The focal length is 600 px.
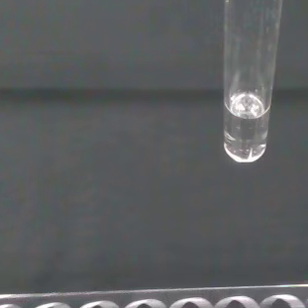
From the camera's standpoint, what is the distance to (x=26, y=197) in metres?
0.438

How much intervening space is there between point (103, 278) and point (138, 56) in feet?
0.669

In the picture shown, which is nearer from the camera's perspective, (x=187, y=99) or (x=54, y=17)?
(x=187, y=99)

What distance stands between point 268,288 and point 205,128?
0.582 feet

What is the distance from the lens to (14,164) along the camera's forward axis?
1.491 ft

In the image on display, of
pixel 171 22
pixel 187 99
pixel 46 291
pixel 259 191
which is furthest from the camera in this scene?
pixel 171 22

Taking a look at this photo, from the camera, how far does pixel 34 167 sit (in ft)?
1.488

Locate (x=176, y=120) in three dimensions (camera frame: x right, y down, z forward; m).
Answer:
(0.018, -0.027, 0.478)

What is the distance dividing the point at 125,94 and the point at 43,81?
6.8 cm

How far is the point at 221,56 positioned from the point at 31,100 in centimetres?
16.2

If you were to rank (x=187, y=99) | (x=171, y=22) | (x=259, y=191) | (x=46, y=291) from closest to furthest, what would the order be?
1. (x=46, y=291)
2. (x=259, y=191)
3. (x=187, y=99)
4. (x=171, y=22)

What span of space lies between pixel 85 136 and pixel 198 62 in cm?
11.9

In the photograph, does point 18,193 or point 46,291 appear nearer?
point 46,291

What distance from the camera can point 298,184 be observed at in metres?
0.440

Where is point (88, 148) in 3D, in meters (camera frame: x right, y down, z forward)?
(-0.049, -0.004, 0.462)

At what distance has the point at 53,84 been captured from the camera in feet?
1.643

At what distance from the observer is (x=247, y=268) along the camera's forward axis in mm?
402

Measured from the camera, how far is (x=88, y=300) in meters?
0.326

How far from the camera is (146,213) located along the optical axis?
1.404 feet

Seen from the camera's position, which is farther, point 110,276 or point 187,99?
point 187,99

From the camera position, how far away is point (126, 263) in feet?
1.330

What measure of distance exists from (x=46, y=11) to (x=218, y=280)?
0.971 feet

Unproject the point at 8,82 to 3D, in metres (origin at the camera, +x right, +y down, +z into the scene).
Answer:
(-0.117, -0.058, 0.503)
